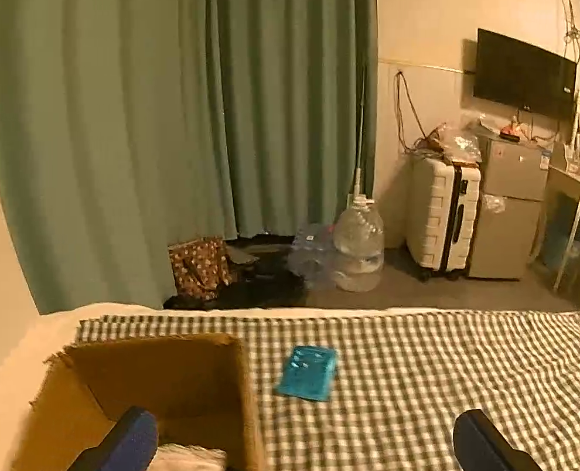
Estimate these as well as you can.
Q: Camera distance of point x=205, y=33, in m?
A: ~1.73 m.
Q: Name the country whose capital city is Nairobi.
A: Nairobi is the capital city of Kenya.
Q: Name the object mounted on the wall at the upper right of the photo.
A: A flat-screen TV
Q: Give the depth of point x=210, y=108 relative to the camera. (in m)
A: ~1.89 m.
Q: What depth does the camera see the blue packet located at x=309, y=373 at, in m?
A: ~0.47 m.
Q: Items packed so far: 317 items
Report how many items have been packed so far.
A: 317 items
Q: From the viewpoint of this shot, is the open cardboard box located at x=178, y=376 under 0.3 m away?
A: No.
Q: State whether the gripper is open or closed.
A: Open
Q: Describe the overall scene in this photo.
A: The photo shows a room with a checkered cloth spread across the foreground, with a box and a small packet on it. Behind it are long green curtains, a large clear plastic bottle, a white suitcase and a small fridge. A flat screen is mounted on the wall at the upper right.
